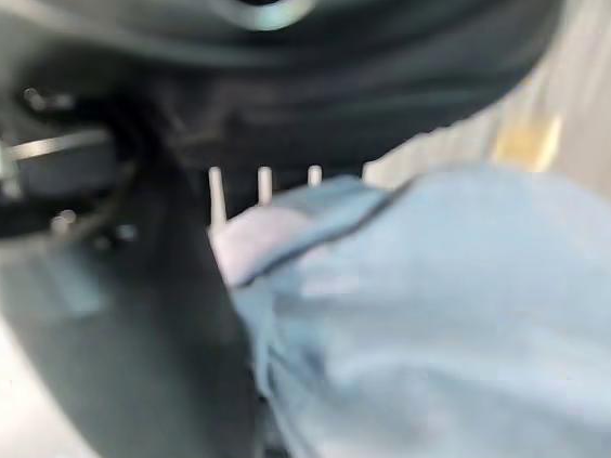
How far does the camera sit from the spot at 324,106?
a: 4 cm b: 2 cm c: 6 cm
c

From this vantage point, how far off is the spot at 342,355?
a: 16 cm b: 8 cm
b

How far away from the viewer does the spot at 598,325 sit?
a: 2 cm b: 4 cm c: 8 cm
c

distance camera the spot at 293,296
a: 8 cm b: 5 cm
a

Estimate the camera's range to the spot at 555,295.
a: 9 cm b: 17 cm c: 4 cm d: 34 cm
a

